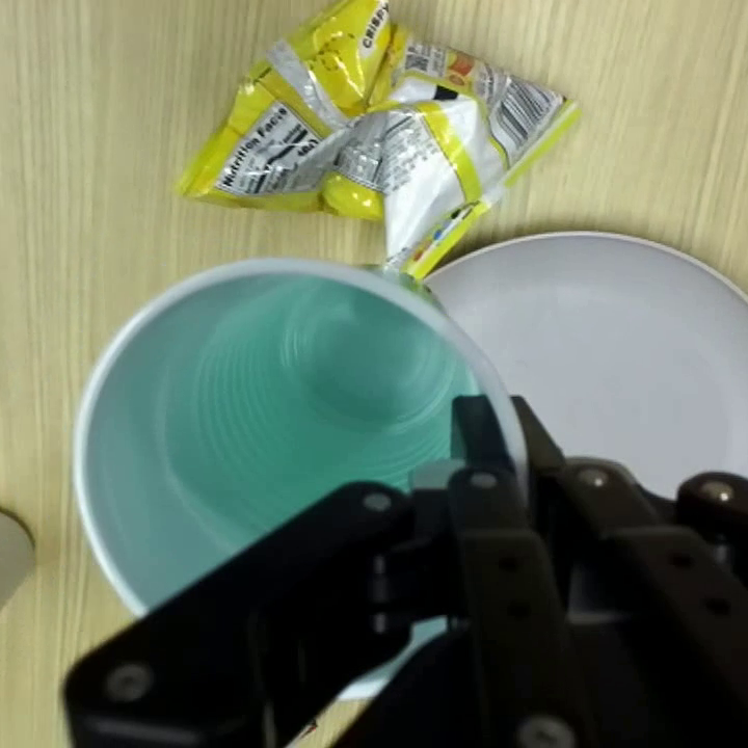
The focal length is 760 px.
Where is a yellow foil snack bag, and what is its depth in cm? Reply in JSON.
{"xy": [383, 131], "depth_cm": 32.8}
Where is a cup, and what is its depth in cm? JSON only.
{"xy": [282, 375], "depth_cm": 24.7}
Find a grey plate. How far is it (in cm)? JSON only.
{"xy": [623, 336], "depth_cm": 40.7}
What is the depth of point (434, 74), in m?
0.323
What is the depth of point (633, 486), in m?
0.128
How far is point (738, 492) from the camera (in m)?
0.122
